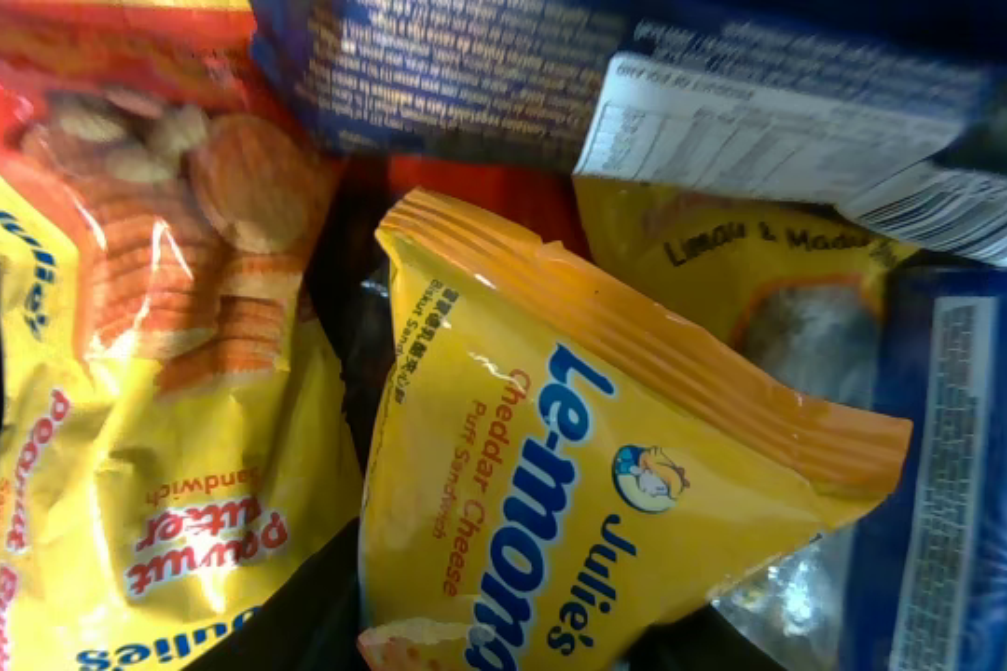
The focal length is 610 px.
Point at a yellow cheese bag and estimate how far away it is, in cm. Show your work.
Pixel: (593, 487)
Edges: (376, 428), (904, 457)
Span in the image = sqrt((904 - 376)**2 + (457 - 428)**2) = 529 px
Actual span ~ 5.7 cm
Distance = focal length * actual span / span in the image = 610 * 5.7 / 529 = 6.6 cm
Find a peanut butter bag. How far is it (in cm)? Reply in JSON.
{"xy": [146, 373], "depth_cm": 7.5}
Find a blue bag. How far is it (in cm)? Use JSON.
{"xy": [442, 75], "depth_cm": 7.3}
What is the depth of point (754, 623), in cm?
11.5
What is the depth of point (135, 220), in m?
0.069
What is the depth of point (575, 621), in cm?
6.4
